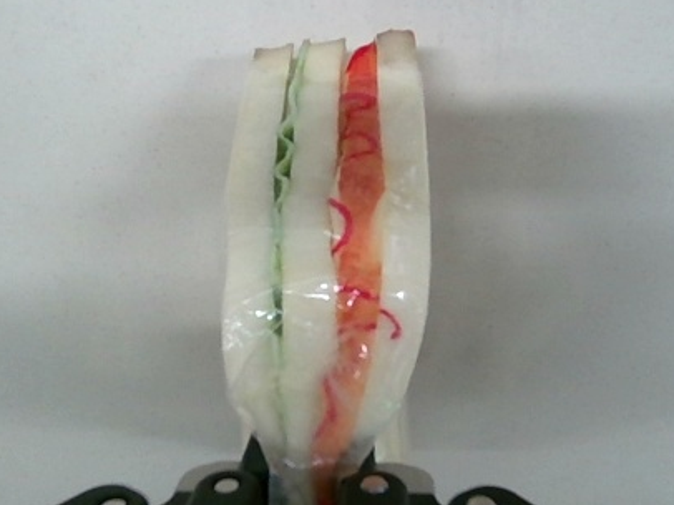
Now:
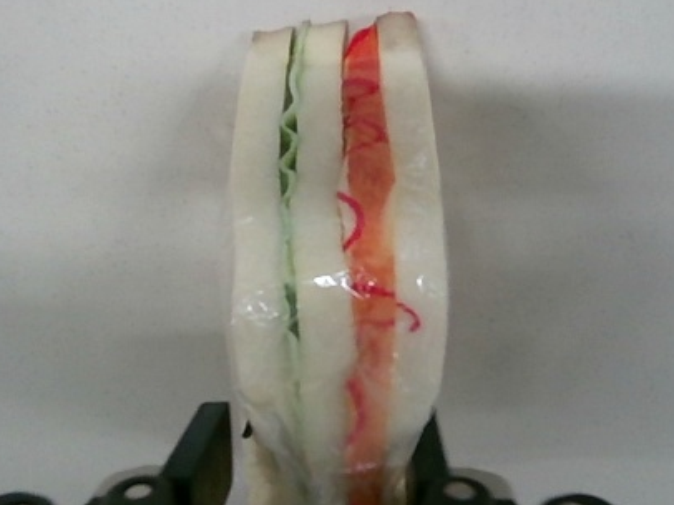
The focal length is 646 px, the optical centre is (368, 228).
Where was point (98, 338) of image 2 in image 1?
[143, 364]
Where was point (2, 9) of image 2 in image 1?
[52, 84]
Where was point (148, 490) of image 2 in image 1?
on the gripper
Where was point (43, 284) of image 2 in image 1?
[93, 319]
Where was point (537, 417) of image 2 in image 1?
[537, 411]
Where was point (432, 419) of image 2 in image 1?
on the gripper
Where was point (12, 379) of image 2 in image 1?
[67, 406]
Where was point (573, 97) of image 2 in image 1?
[547, 127]
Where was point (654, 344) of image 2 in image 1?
[637, 339]
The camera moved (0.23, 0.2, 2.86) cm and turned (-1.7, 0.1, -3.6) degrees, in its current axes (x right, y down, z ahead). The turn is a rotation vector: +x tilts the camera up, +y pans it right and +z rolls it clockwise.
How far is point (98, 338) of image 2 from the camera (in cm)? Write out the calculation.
Same point in image 1: (143, 364)
Lens distortion: small
With the camera's turn undone = (143, 364) rotated by (1.7, -0.1, 3.6) degrees = (136, 330)
Disparity in x = 136 − 98 = 38 px
Pixels from centre = 136 − 368 = -232 px
Depth = (focal length × move right − pixels from centre × move ahead) ÷ disparity = (646 × 0.23 − (-232) × 2.86) ÷ 38 = (148.58 − (-663.52)) ÷ 38 = 812.1 ÷ 38 = 21.4 cm
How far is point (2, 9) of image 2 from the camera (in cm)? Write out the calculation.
Same point in image 1: (52, 84)
Lens distortion: small
With the camera's turn undone = (52, 84) rotated by (1.7, -0.1, 3.6) degrees = (59, 44)
Disparity in x = 59 − 2 = 57 px
Pixels from centre = 59 − 368 = -309 px
Depth = (focal length × move right − pixels from centre × move ahead) ÷ disparity = (646 × 0.23 − (-309) × 2.86) ÷ 57 = (148.58 − (-883.74)) ÷ 57 = 1032.32 ÷ 57 = 18.1 cm
